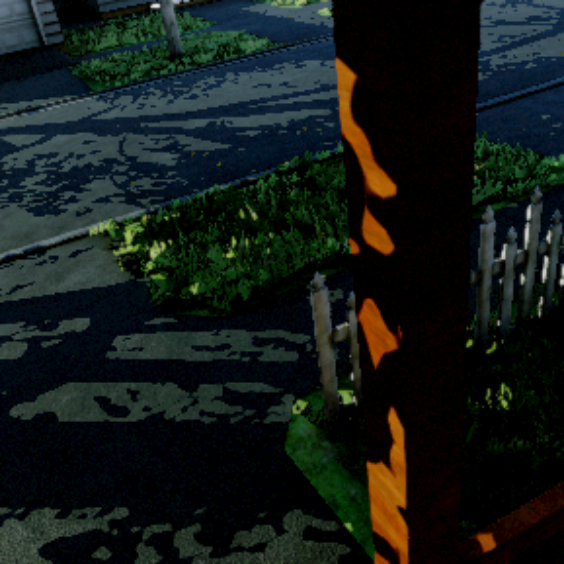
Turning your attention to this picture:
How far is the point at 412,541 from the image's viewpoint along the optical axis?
3.95 ft

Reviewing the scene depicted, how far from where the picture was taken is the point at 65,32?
19.6 meters

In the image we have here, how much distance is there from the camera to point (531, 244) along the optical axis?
155 inches

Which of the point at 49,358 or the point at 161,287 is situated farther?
the point at 161,287

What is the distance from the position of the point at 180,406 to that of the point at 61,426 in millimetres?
823

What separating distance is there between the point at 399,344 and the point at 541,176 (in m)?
6.03

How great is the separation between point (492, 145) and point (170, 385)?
5.13m

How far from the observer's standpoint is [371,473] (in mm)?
1242

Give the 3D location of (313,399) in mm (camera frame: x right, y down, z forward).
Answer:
(208, 790, 4119)

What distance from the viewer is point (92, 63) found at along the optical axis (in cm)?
1554

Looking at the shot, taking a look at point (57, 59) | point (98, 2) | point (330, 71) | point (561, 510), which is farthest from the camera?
point (98, 2)

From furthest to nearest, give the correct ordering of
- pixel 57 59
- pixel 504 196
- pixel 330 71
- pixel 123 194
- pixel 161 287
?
pixel 57 59
pixel 330 71
pixel 123 194
pixel 504 196
pixel 161 287

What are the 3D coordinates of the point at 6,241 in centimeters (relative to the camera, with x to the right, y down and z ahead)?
(-325, -46, 741)

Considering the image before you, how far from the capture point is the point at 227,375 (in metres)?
4.44

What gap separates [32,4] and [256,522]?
650 inches

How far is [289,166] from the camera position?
7.91 m

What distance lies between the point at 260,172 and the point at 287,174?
17.3 inches

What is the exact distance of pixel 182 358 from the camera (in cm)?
470

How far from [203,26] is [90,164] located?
10658mm

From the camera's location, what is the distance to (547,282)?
4168 mm

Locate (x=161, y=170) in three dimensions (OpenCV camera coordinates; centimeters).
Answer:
(-168, -152, 876)

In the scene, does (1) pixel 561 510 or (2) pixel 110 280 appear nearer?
(1) pixel 561 510

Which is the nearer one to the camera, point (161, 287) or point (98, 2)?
point (161, 287)
